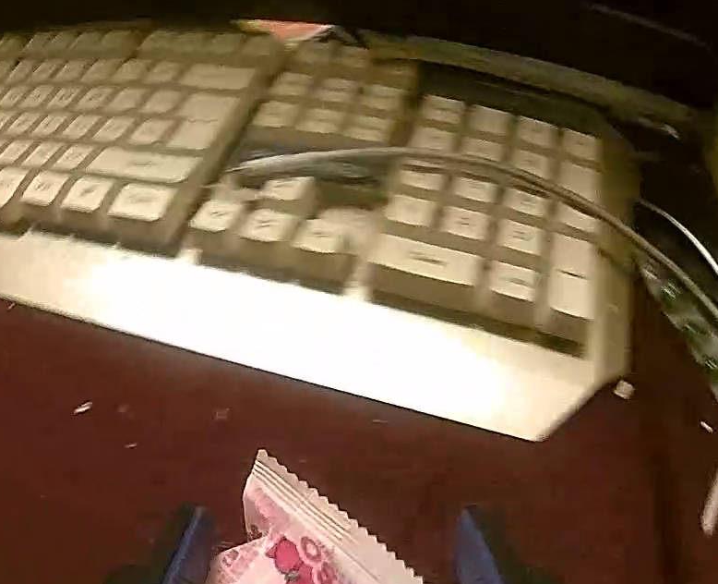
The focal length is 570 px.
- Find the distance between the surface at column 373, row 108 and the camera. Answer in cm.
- 22.1 cm
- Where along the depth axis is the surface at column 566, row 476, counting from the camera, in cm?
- 15.0 cm
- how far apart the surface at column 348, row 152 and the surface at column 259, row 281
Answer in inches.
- 2.2 in
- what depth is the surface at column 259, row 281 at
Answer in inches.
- 7.5 in
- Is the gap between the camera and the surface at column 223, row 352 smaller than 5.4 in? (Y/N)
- N
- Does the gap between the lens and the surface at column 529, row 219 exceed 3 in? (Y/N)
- Y
